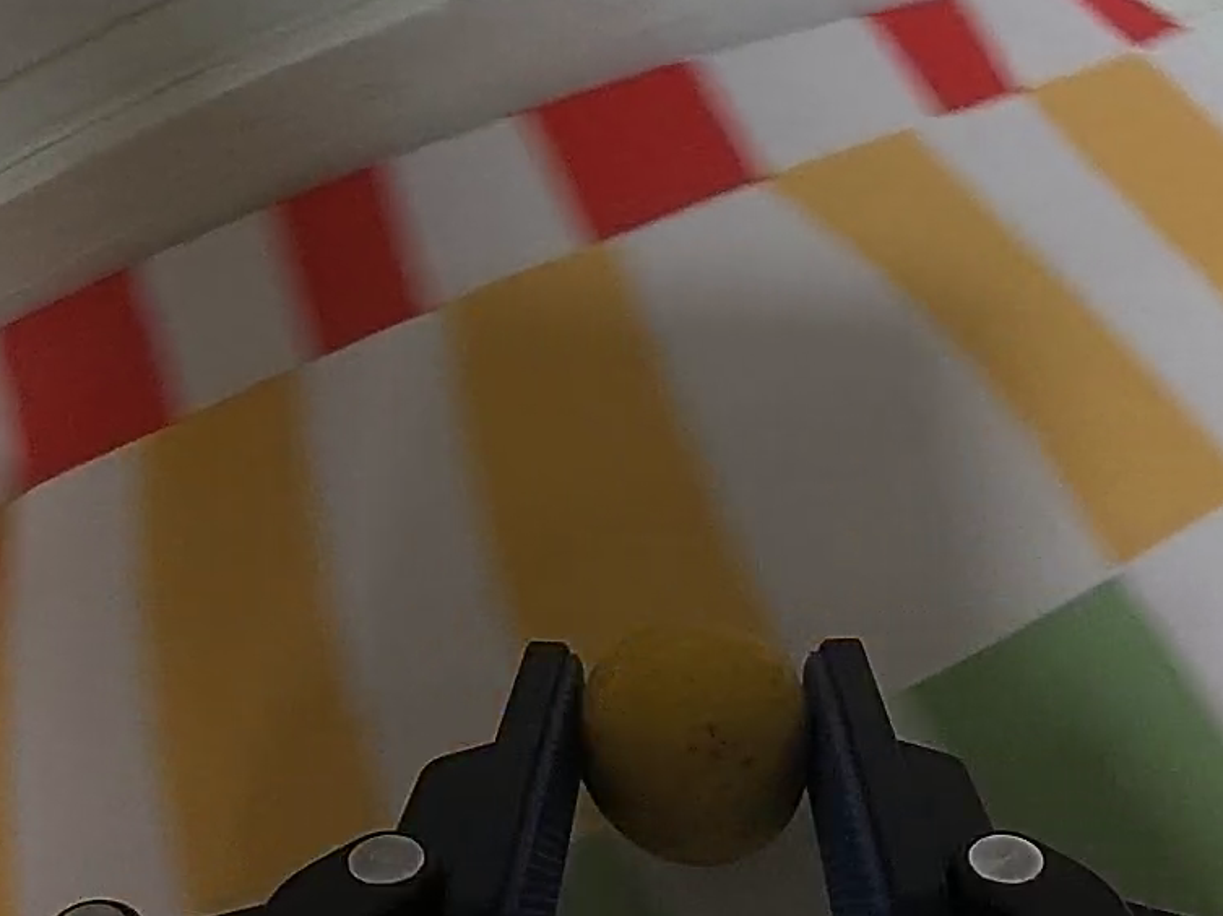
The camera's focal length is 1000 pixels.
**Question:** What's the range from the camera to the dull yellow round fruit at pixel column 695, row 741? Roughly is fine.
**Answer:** 104 mm

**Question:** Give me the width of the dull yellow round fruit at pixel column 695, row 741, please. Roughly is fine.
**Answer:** 24 mm

